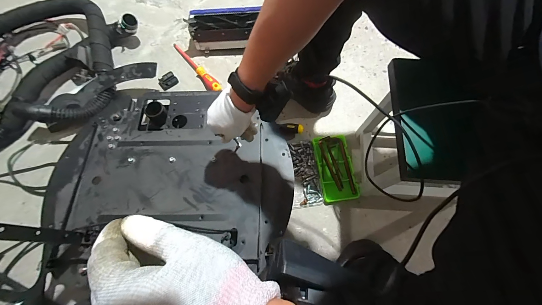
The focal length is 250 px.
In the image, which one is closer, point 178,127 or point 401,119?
point 401,119

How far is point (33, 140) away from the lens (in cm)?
71.7

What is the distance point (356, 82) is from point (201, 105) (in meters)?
0.50

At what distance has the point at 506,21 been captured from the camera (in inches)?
12.05

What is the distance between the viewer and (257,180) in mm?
562

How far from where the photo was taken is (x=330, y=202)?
0.67 metres

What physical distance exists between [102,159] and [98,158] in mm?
13

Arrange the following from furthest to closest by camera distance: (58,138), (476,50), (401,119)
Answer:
(58,138)
(401,119)
(476,50)

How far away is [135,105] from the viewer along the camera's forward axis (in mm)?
665

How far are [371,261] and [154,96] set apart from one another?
0.65 m

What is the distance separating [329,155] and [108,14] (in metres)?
0.93

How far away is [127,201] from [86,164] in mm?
156

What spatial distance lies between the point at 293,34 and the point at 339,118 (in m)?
0.49

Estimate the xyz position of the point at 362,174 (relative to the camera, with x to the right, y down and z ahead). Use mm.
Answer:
(260, 63, 695)

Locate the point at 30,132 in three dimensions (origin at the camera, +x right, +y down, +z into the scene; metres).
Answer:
(-0.711, -0.060, 0.724)

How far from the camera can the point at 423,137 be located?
41.1cm

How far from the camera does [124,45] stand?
83.5 centimetres

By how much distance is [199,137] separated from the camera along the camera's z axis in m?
0.61

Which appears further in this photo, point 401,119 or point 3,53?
point 3,53

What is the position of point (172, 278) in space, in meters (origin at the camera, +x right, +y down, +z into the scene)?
(-0.051, 0.065, 0.127)

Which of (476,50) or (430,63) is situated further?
(430,63)

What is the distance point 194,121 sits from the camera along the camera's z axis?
24.99 inches

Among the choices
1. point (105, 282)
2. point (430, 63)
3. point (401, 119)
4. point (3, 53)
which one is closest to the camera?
point (105, 282)
